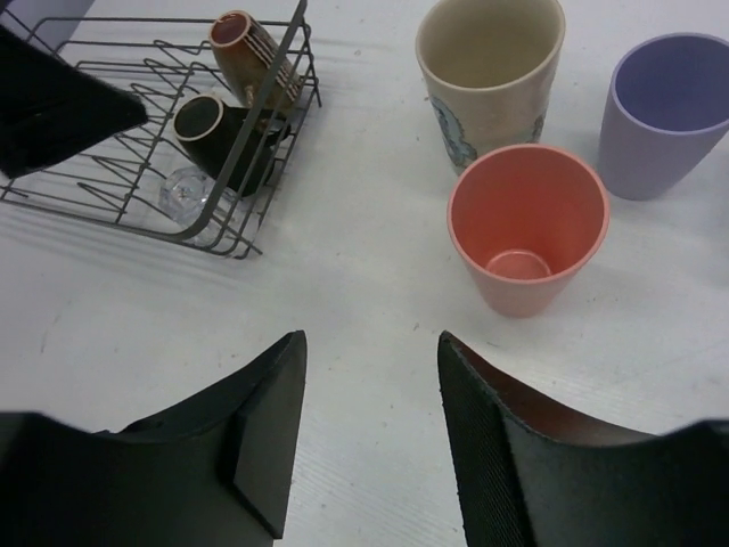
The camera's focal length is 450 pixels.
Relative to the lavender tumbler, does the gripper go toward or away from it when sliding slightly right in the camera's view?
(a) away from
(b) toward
(b)
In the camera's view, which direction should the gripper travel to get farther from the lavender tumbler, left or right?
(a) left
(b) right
(a)
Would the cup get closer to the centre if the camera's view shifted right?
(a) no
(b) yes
(b)
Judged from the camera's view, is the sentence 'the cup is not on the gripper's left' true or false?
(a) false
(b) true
(b)
